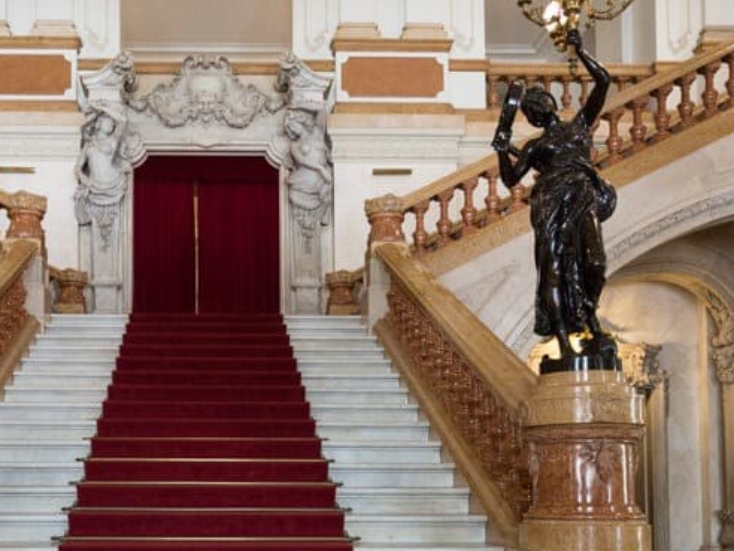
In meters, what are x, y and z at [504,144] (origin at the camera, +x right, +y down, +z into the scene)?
(0.68, -0.65, 7.16)

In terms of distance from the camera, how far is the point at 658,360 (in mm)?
14019

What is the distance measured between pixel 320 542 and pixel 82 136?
7.94m

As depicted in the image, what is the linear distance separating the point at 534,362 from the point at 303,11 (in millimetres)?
4483

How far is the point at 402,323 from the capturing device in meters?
10.3

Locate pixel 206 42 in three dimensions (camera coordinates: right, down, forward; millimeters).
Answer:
(-2080, -3028, 18372)

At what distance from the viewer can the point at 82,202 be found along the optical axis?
1423 centimetres

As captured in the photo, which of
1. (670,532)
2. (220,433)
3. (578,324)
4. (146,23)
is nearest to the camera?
(578,324)

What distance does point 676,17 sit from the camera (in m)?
15.8

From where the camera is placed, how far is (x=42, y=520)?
748 centimetres

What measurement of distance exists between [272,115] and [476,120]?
2120 millimetres

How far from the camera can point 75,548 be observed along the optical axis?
716 cm

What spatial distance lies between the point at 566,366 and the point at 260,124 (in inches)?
340

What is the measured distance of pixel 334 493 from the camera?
8.05 m

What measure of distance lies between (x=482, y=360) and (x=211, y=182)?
7592 mm

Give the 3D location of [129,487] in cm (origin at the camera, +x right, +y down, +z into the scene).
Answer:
(-133, 119, 791)

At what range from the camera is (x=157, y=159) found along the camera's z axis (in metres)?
14.9

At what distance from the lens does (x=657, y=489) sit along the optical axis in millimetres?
14028

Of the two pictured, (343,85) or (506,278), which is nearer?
(506,278)

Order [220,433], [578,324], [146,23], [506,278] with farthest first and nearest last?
[146,23] → [506,278] → [220,433] → [578,324]

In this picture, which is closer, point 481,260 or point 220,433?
point 220,433

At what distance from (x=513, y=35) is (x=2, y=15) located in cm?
818

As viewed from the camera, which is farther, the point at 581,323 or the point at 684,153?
the point at 684,153
